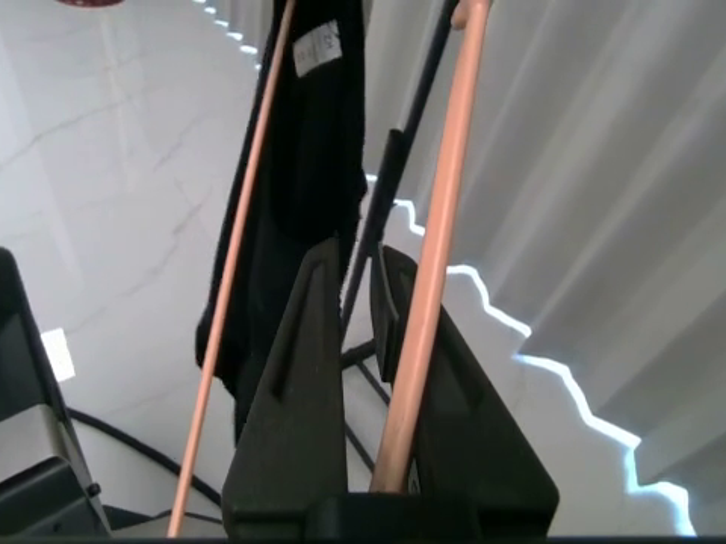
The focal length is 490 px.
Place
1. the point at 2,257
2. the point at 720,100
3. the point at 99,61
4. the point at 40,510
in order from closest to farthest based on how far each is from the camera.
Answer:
the point at 40,510, the point at 2,257, the point at 720,100, the point at 99,61

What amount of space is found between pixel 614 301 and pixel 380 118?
3.281ft

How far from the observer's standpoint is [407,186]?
5.935 ft

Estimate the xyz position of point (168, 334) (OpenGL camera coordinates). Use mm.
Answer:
(-535, -173, -1303)

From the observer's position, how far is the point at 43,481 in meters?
0.34

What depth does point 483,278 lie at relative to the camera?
160.9cm

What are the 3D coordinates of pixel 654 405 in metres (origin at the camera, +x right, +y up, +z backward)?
(0.715, -0.331, -1.266)

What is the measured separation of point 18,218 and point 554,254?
1612 mm

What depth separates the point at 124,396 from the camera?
116.1 cm

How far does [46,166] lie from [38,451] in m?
1.63

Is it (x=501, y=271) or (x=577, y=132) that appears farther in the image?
(x=501, y=271)

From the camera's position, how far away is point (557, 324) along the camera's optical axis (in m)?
1.40

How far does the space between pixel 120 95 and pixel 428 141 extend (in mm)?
1351

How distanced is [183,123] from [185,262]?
0.78 m

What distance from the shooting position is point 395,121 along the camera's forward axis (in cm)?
172.7

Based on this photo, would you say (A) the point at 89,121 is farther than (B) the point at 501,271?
Yes

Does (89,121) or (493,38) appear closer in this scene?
(493,38)

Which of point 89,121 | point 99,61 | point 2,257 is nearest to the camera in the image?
point 2,257

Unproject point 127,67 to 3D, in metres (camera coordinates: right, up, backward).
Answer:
(-1.087, 0.951, -2.158)

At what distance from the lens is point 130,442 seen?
1091 mm

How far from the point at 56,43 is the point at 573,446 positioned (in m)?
2.69

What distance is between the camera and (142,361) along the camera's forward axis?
1235 millimetres

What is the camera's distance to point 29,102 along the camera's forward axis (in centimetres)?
184.9
